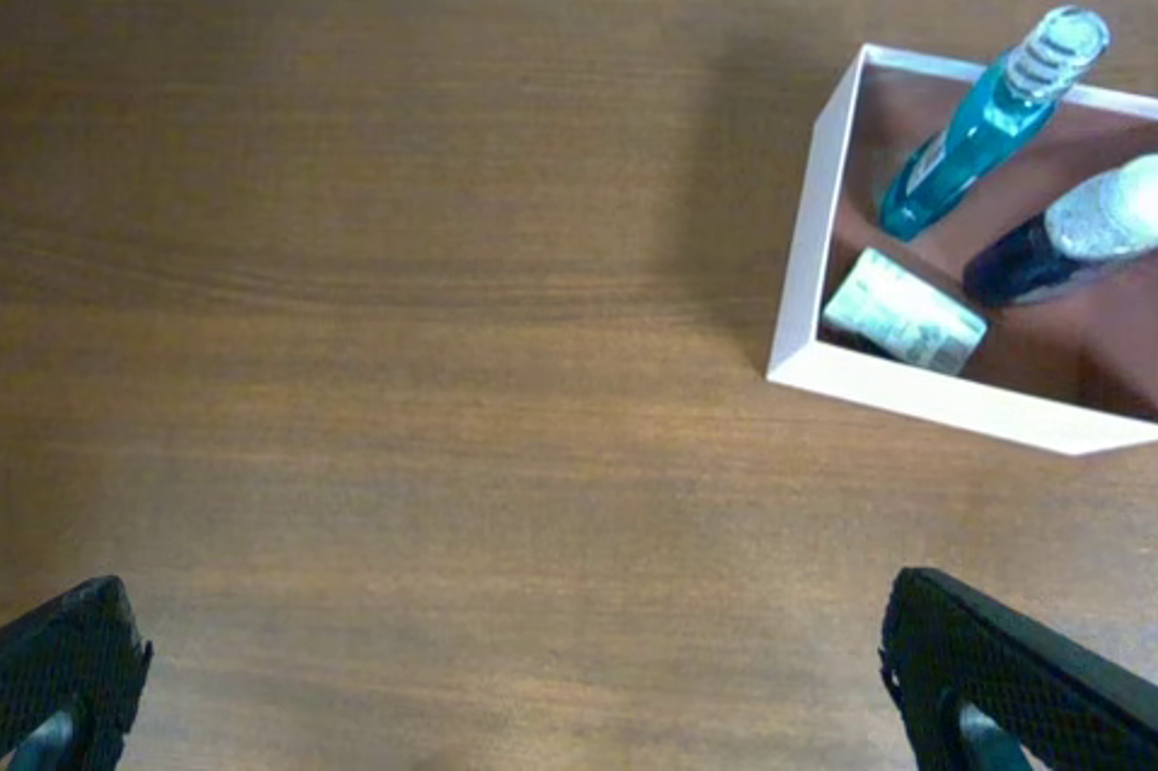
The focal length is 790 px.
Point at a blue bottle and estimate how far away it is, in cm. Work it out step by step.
Position in the image: (1006, 109)
Opposite edges: (963, 99), (1018, 146)
Size in pixels = √((1018 − 963)² + (146 − 99)²) = 72 px
Actual size ≈ 3.7 cm
Distance = focal length × actual size / size in pixels = 790 × 3.7 / 72 = 40.6 cm
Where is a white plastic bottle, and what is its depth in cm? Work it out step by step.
Position in the image: (1135, 206)
Opposite edges: (1109, 172), (1149, 249)
Size in pixels = √((1149 − 1109)² + (249 − 172)²) = 87 px
Actual size ≈ 4.5 cm
Distance = focal length × actual size / size in pixels = 790 × 4.5 / 87 = 40.9 cm
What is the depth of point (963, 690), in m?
0.081
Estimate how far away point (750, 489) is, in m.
0.488
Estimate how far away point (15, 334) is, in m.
0.542
